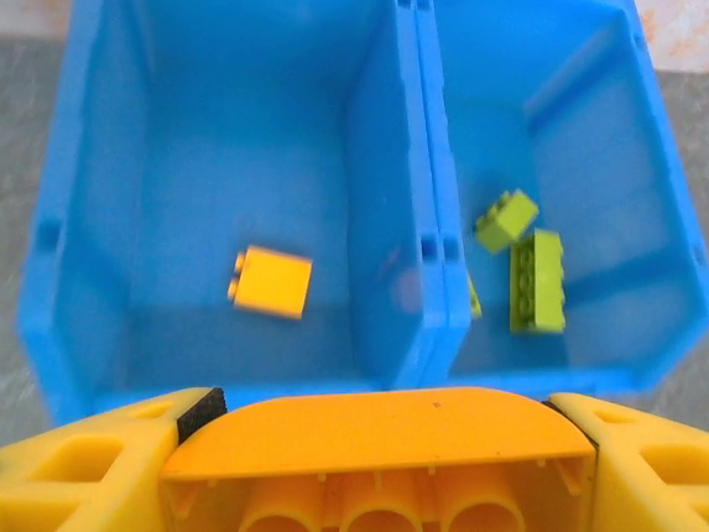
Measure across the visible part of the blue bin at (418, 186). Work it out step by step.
True size ≈ 15.1 cm
Opposite edges: (42, 184), (426, 148)
Size in pixels = √((426 - 42)² + (184 - 148)²) = 386 px
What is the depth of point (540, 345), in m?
0.33
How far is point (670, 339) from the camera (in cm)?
26.0
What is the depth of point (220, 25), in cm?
29.0
